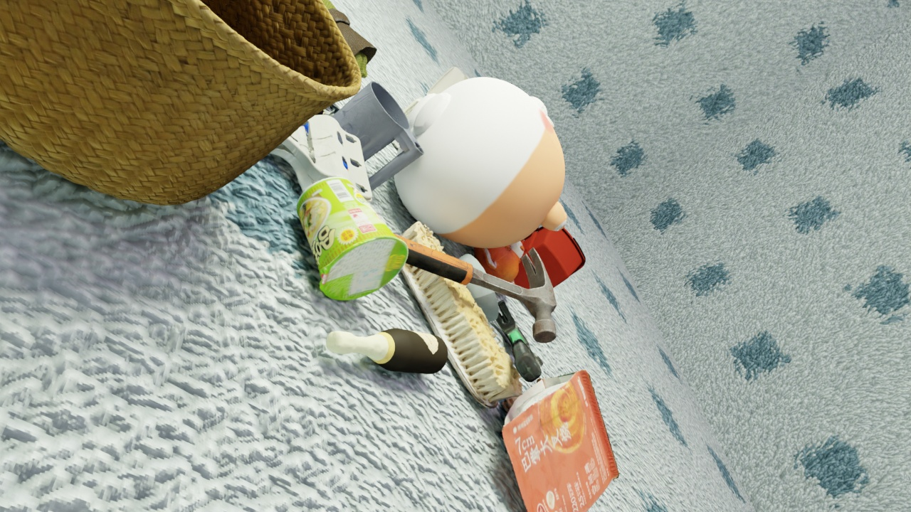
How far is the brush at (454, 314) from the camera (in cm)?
87.2
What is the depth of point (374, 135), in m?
0.881
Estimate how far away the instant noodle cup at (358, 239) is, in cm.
70.1
